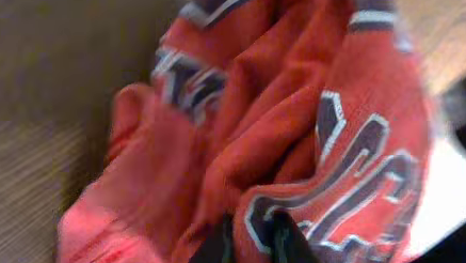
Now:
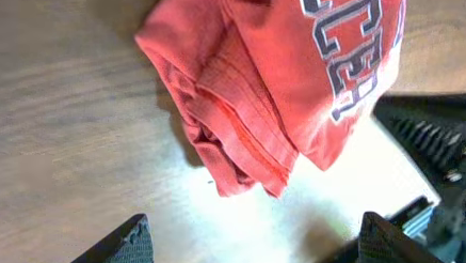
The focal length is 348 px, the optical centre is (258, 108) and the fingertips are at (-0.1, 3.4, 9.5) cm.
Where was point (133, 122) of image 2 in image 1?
out of view
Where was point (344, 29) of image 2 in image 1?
[362, 218]
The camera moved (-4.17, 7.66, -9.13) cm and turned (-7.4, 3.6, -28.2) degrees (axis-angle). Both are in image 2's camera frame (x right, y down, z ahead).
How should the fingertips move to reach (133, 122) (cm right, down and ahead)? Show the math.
Same point in image 1: out of view, so can't triangulate
Estimated depth ≈ 22.8 cm
Right of the camera = (x - centre x) * depth / focal length = (133 - 258) * 22.8 / 348 = -8.2 cm
Down from the camera = (y - centre y) * depth / focal length = (122 - 108) * 22.8 / 348 = 0.9 cm
Offset = (right, down, depth) - fingertips = (-8.2, 0.9, 22.8) - (-0.1, 3.4, 9.5) = (-8.1, -2.5, 13.3) cm
Between the fingers? no
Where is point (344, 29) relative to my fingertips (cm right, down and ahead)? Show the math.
Same point in image 1: (362, 218)
Lens distortion: small
Without the rotation = (362, 218) rotated by (7.4, -3.6, 28.2) degrees = (286, 200)
Shift in y = 200 - 29 = 171 px
Pixels from centre = 200 - 108 = 92 px
Depth = (focal length * move down - pixels from centre * move ahead) / shift = (348 * 7.66 - 92 * (-9.13)) / 171 = (2665.68 - (-839.96)) / 171 = 3505.64 / 171 = 20.5 cm
Right of the camera = (x - centre x) * depth / focal length = (344 - 258) * 20.5 / 348 = 5.1 cm
Down from the camera = (y - centre y) * depth / focal length = (29 - 108) * 20.5 / 348 = -4.7 cm
Offset = (right, down, depth) - fingertips = (5.1, -4.7, 20.5) - (-0.1, 3.4, 9.5) = (5.2, -8.1, 11.0) cm
Between the fingers? no
